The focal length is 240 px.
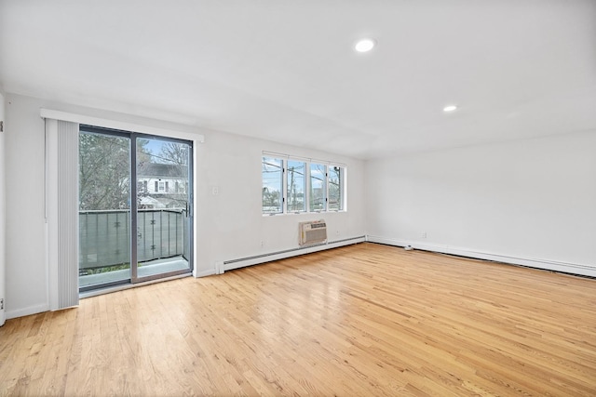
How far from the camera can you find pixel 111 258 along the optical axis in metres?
3.29

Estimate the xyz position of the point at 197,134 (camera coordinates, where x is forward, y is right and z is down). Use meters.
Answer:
(3.61, -1.52, -0.98)

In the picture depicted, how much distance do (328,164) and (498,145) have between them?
3.31 metres

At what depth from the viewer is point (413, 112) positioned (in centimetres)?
316

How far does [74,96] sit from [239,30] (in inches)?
85.7

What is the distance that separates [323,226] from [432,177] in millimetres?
2707

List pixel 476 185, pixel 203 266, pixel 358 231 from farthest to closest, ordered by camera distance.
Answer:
pixel 358 231 → pixel 476 185 → pixel 203 266

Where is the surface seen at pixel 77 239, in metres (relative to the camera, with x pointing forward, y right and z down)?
(2.71, -2.52, 0.47)

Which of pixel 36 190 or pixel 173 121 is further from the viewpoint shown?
pixel 173 121

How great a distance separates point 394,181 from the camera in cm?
605

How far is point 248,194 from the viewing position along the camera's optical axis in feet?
14.0

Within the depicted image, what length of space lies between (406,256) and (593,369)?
3.30m

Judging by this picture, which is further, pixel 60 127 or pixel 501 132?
pixel 501 132

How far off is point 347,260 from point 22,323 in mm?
4327

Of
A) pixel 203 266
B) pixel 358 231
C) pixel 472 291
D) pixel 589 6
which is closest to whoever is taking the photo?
pixel 589 6

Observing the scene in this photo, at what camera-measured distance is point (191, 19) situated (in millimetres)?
1529

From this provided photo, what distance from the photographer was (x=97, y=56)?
6.19 feet

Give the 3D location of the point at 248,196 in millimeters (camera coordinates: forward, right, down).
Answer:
(4254, -892, -33)

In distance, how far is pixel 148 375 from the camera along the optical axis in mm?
1628

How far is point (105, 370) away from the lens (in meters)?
1.67

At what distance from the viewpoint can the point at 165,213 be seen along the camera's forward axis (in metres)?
3.88

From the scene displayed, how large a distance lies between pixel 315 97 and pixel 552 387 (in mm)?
3008
